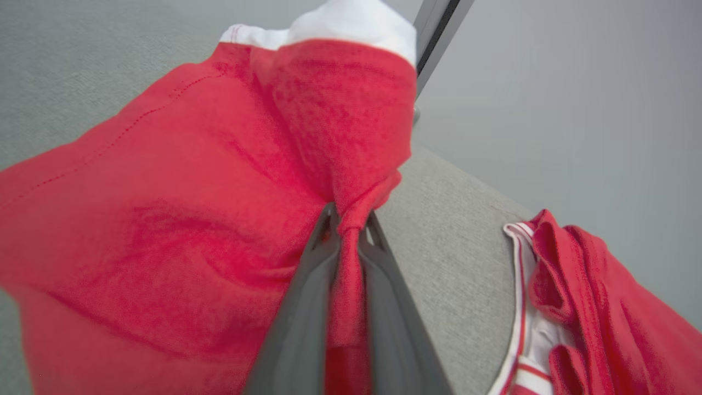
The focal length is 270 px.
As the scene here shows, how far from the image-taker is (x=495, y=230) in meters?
0.221

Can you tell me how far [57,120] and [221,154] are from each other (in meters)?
0.115

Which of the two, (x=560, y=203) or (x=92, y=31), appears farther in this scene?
(x=560, y=203)

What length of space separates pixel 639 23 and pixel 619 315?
0.382 metres

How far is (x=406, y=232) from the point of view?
0.185 meters

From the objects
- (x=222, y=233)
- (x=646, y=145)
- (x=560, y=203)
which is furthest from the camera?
(x=560, y=203)

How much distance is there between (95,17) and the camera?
0.227 m

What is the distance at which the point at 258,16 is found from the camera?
54.2 centimetres

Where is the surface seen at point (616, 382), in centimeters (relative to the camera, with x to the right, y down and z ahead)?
(13.8, 9.8, 12.8)

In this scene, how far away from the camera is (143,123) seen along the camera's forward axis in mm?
137

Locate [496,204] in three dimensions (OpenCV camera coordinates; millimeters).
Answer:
(137, 11, 249)

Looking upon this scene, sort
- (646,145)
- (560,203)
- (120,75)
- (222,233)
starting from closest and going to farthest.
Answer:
(222,233) < (120,75) < (646,145) < (560,203)

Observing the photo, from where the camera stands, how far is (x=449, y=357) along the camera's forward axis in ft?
0.468

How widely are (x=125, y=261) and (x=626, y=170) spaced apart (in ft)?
2.047

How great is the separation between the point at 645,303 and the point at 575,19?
0.357 metres

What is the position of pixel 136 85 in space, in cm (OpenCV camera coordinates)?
(-15.2, -7.6, 18.7)

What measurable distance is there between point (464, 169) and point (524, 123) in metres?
0.140

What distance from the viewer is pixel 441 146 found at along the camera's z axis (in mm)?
550

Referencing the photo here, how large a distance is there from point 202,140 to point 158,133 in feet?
0.074

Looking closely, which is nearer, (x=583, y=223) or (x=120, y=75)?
(x=120, y=75)

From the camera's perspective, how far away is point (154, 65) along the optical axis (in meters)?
0.209

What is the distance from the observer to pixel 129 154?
0.126 metres

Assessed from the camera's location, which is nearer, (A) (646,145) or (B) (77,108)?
(B) (77,108)
